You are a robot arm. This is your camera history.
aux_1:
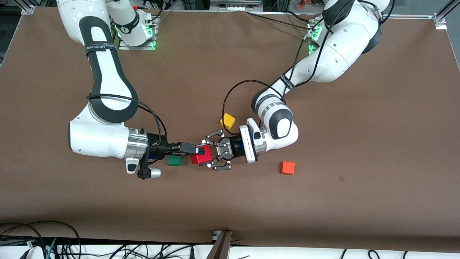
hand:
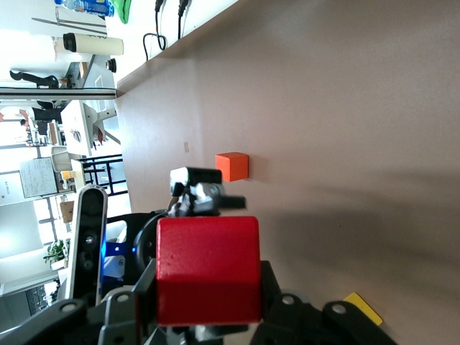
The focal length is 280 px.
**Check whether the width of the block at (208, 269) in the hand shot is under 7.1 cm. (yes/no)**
yes

